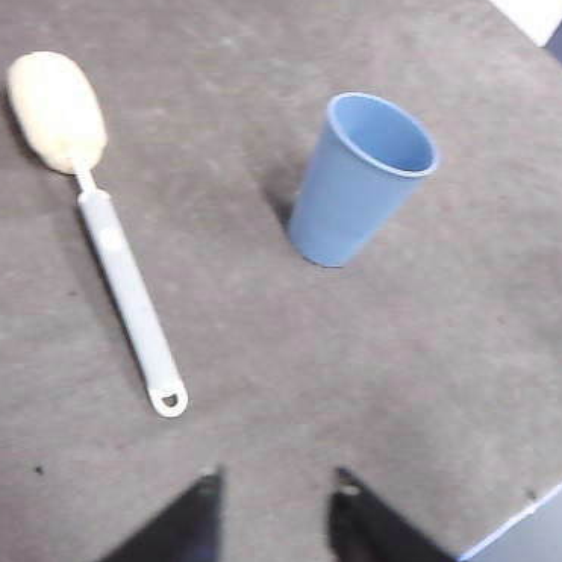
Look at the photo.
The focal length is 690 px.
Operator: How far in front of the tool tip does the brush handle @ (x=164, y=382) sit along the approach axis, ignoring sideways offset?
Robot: About 0.261 m along the axis.
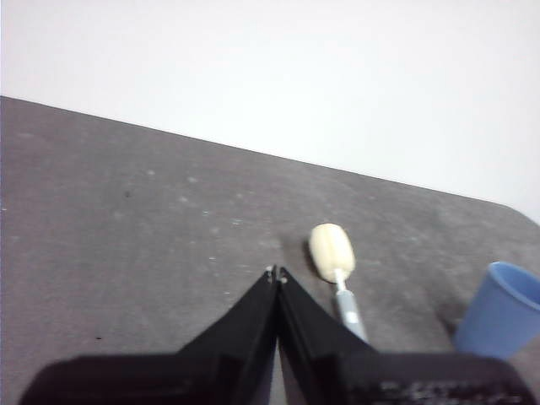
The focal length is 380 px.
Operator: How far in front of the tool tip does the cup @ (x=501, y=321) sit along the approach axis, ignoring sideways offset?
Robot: About 0.244 m along the axis.
